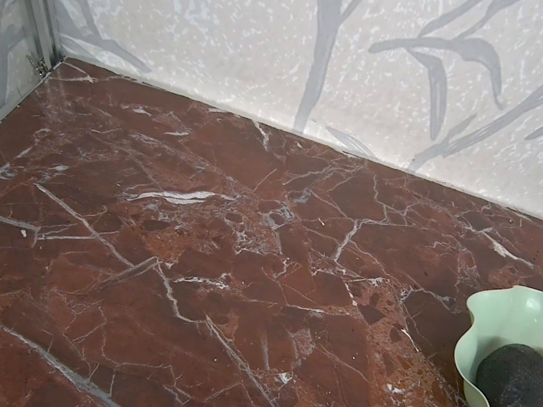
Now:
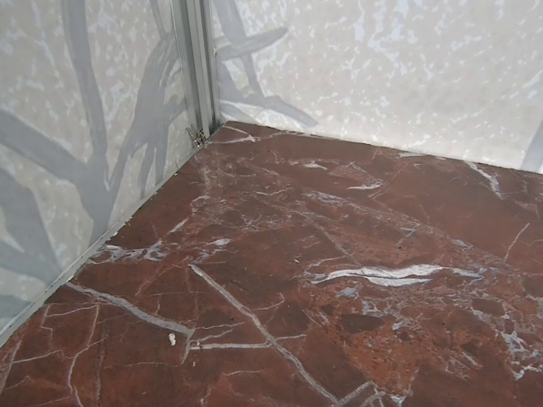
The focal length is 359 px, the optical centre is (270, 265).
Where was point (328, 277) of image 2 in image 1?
[139, 196]
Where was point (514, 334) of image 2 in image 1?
[243, 232]
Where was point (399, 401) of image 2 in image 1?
[169, 265]
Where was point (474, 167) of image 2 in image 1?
[257, 125]
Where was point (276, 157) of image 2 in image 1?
[110, 99]
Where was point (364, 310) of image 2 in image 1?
[159, 218]
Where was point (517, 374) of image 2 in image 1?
[237, 252]
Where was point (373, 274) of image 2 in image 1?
[169, 196]
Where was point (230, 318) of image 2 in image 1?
[66, 221]
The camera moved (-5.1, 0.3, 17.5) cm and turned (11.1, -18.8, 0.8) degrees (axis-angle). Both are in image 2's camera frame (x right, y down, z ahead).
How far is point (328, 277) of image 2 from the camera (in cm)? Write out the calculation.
Match in image 1: (139, 196)
Lens distortion: small
Corrected for the turn = (139, 196) rotated by (-11.1, 18.8, -0.8) degrees = (263, 270)
Shift in x = 263 - 328 = -65 px
Pixels from centre = 263 - 270 = -7 px
Depth = (focal length × move right - pixels from centre × move ahead) / shift = (359 × (-5.1) - (-7) × 17.5) / (-65) = (-1830.9 - (-122.5)) / (-65) = -1708.4 / (-65) = 26.3 cm
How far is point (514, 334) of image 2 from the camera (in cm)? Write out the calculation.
Match in image 1: (243, 232)
Lens distortion: small
Corrected for the turn = (243, 232) rotated by (-11.1, 18.8, -0.8) degrees = (363, 302)
Shift in x = 363 - 514 = -151 px
Pixels from centre = 363 - 270 = 93 px
Depth = (focal length × move right - pixels from centre × move ahead) / shift = (359 × (-5.1) - 93 × 17.5) / (-151) = (-1830.9 - 1627.5) / (-151) = -3458.4 / (-151) = 22.9 cm
